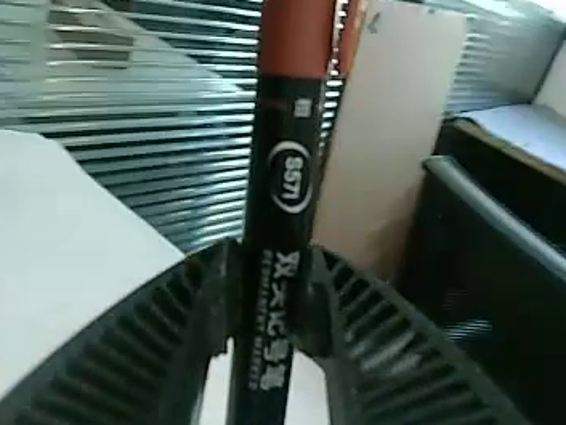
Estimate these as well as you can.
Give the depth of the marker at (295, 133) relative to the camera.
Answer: Approximately 4.7 inches.
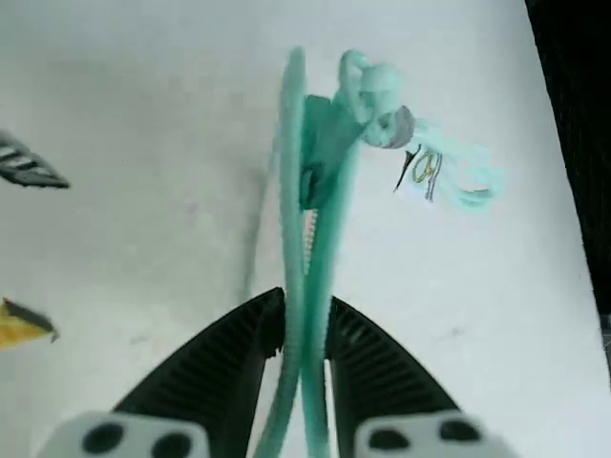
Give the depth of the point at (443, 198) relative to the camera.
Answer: Approximately 14.2 inches.
